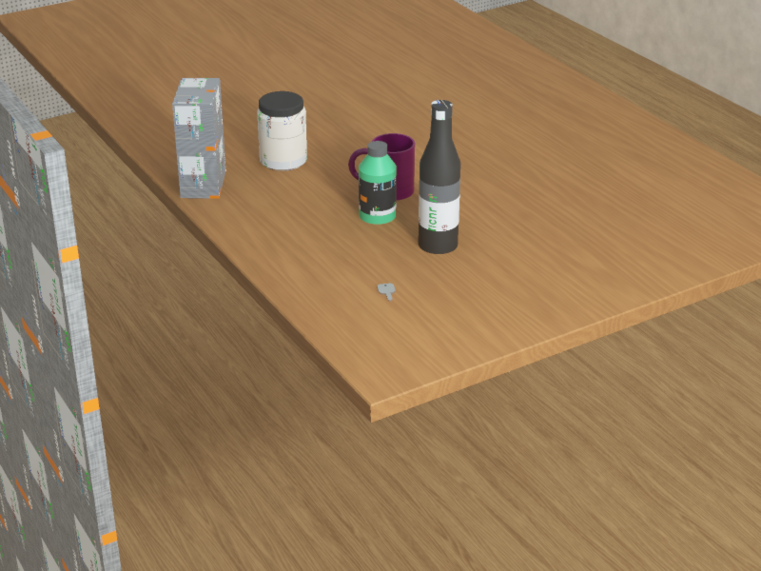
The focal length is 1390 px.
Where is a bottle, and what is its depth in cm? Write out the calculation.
Pixel: (439, 185)
Endpoints: (437, 253), (442, 100)
Apparent span = sqrt((442 - 437)^2 + (253 - 100)^2) = 153 px
Real span: about 23.6 cm
Depth = focal length * real span / apparent span = 1390 * 23.6 / 153 = 214.4 cm
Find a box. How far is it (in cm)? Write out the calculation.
Pixel: (199, 137)
Endpoints: (195, 78), (203, 197)
Apparent span = sqrt((203 - 195)^2 + (197 - 78)^2) = 119 px
Real span: about 18.7 cm
Depth = focal length * real span / apparent span = 1390 * 18.7 / 119 = 218.4 cm
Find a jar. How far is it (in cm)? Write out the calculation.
Pixel: (282, 130)
Endpoints: (280, 91), (283, 170)
Apparent span = sqrt((283 - 280)^2 + (170 - 91)^2) = 79 px
Real span: about 12.9 cm
Depth = focal length * real span / apparent span = 1390 * 12.9 / 79 = 227.0 cm
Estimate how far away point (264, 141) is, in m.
2.27
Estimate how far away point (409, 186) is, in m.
2.21
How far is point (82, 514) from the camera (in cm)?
166.9
